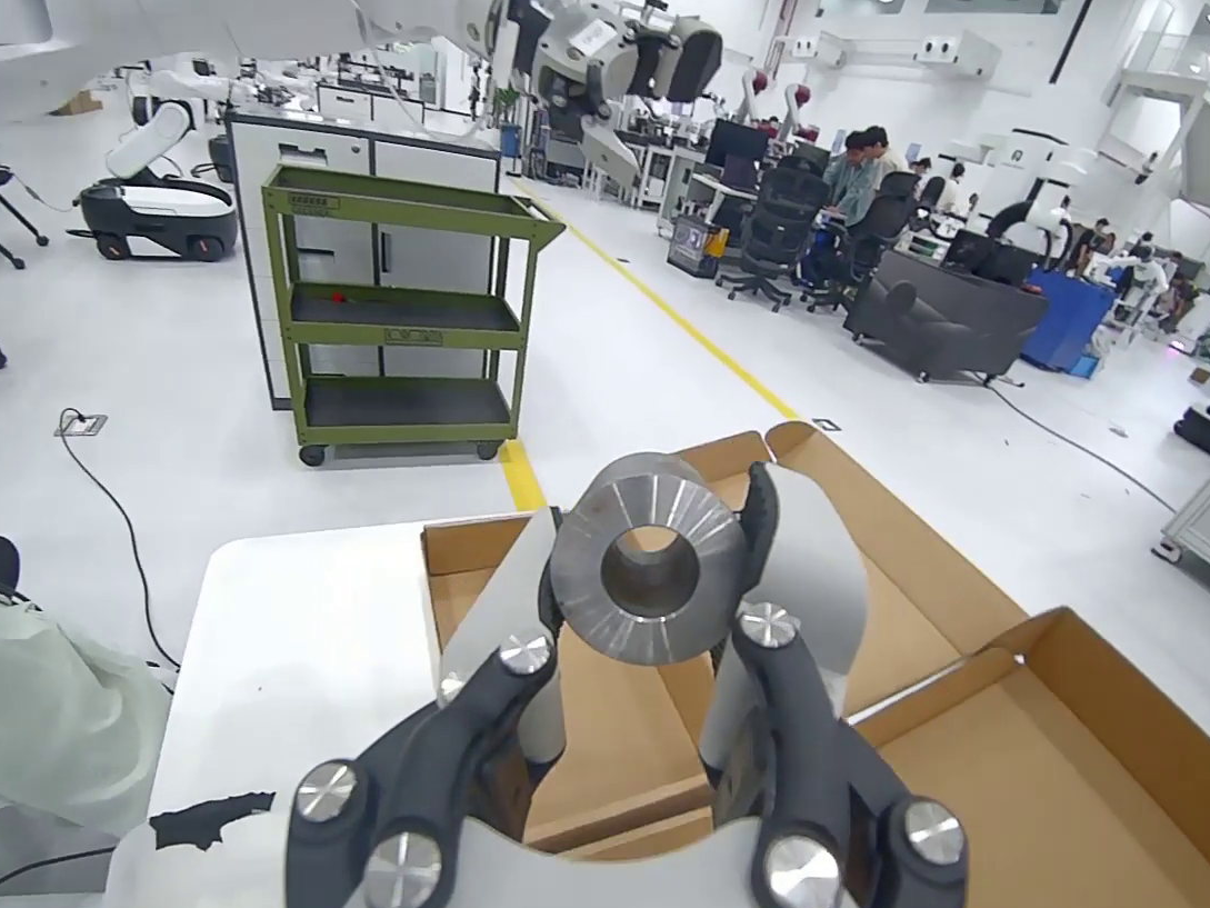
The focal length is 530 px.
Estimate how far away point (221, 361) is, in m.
1.891
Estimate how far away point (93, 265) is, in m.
2.308
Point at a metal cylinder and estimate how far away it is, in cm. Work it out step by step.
Position in the image: (627, 607)
Endpoints: (575, 632), (722, 501)
Size in pixels = sqrt((722 - 575)^2 + (632 - 501)^2) = 197 px
Physical size ≈ 4.0 cm
Depth = focal length * physical size / size in pixels = 530 * 4.0 / 197 = 10.8 cm
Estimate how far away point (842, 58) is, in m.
5.261
